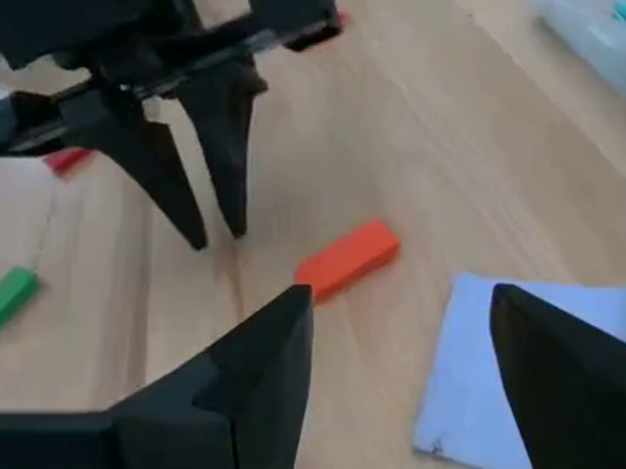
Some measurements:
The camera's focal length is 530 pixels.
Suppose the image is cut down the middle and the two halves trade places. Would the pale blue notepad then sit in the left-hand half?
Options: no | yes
yes
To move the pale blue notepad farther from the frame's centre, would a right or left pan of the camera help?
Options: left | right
left
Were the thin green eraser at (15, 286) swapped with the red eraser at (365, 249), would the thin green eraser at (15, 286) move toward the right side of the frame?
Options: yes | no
yes
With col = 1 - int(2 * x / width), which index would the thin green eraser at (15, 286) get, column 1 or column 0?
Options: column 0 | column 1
column 1
